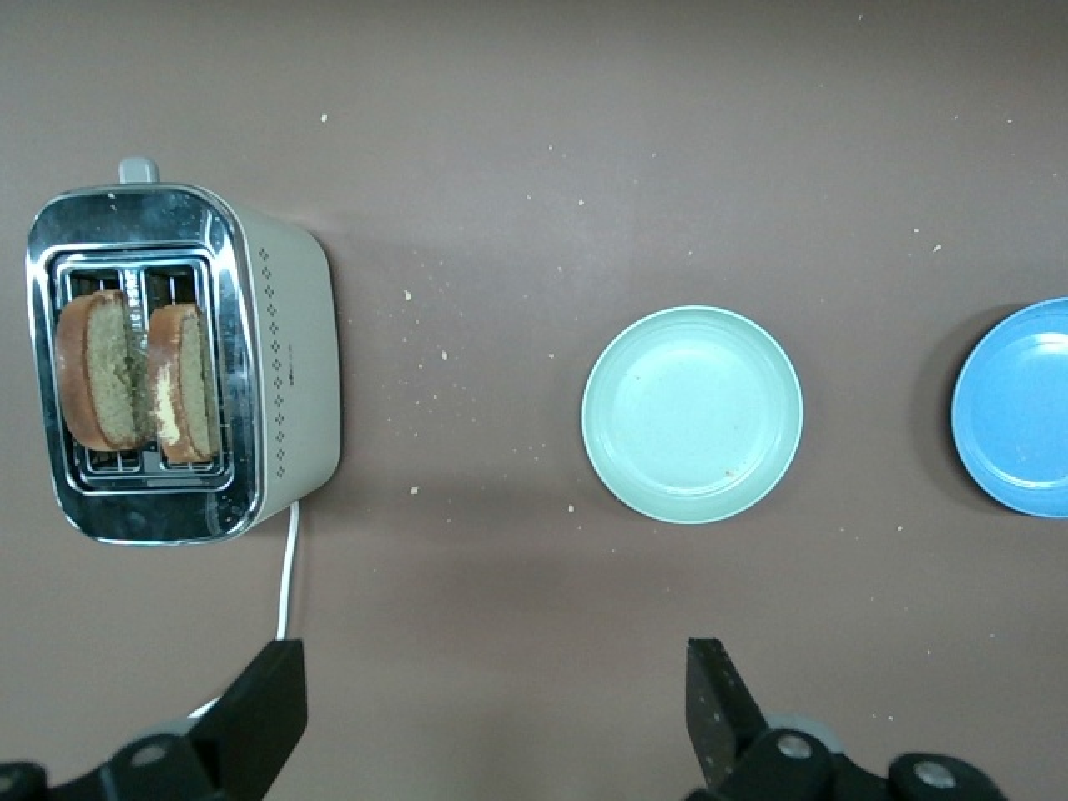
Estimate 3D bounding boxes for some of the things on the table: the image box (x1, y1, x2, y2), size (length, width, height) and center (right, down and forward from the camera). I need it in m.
mint green plate: [582, 305, 803, 524]; [0.193, 0.193, 0.016]; [0.144, 0.015, 0.595] m

